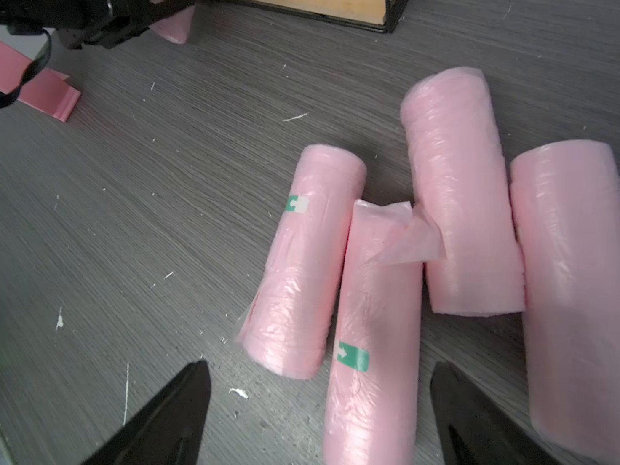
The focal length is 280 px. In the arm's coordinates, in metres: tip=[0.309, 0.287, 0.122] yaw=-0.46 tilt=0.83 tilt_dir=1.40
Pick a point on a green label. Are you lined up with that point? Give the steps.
Green label: at (352, 356)
Where the gripper would land if it went straight down: (360, 354)
Offset right in the picture ≈ -0.004 m
Offset up in the picture ≈ -0.001 m
Picture right, in the arm's axes = (cos(yaw), sin(yaw)) = (cos(-0.46), sin(-0.46)) = (0.896, -0.444)
Picture up, in the arm's axes = (-sin(yaw), cos(yaw)) = (0.444, 0.896)
Move = offset right × picture right + offset up × picture up = -0.004 × (0.896, -0.444) + (-0.001) × (0.444, 0.896) = (-0.004, 0.001) m
Target = tip + move = (0.309, 0.287) + (-0.004, 0.001) = (0.305, 0.288) m
Length of the move = √((-0.004)² + 0.001²) = 0.004 m
Lined up (within 0.02 m)? 0.004 < 0.02, so yes
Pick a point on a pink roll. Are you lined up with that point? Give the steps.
Pink roll: at (597, 379)
Where the gripper would land if it went straight down: (360, 354)
Offset right in the picture ≈ 0.103 m
Offset up in the picture ≈ -0.006 m
Picture right, in the arm's axes = (cos(yaw), sin(yaw)) = (cos(-0.46), sin(-0.46)) = (0.896, -0.444)
Picture up, in the arm's axes = (-sin(yaw), cos(yaw)) = (0.444, 0.896)
Move = offset right × picture right + offset up × picture up = 0.103 × (0.896, -0.444) + (-0.006) × (0.444, 0.896) = (0.090, -0.051) m
Target = tip + move = (0.309, 0.287) + (0.090, -0.051) = (0.399, 0.236) m
Length of the move = √(0.090² + (-0.051)²) = 0.103 m
Lined up (within 0.02 m)? 0.103 ≥ 0.02, so no
